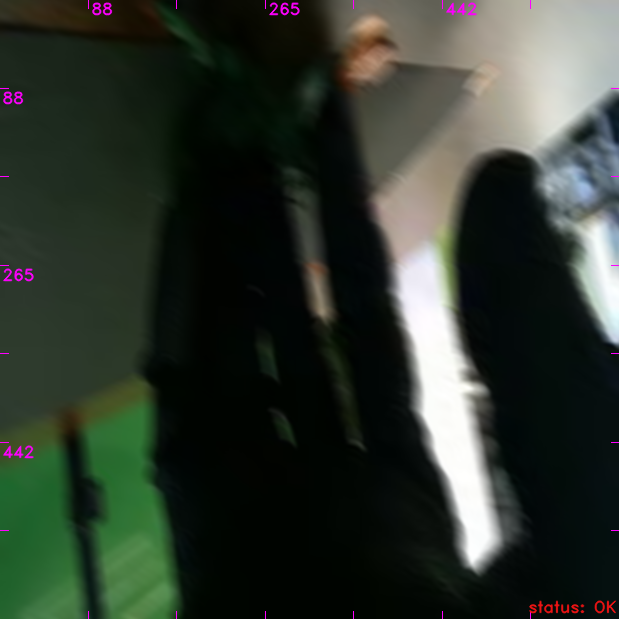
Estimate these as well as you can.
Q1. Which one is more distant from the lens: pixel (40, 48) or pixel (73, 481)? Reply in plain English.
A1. Given pixel (40, 48) and pixel (73, 481), the farther one from the lens is pixel (73, 481).

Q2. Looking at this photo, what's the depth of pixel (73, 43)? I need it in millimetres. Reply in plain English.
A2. Relative to the camera, pixel (73, 43) sits at a depth of 73 mm.

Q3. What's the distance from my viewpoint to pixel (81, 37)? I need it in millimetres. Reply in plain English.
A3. Pixel (81, 37) is at a depth of 72 mm.

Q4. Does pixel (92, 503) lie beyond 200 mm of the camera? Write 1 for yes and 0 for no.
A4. 1

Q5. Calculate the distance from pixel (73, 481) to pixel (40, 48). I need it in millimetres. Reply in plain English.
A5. A string stretched from pixel (73, 481) to pixel (40, 48) would measure 441 mm.

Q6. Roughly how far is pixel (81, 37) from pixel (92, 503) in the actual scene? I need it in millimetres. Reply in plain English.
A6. Going straight from pixel (81, 37) to pixel (92, 503) covers 443 mm.

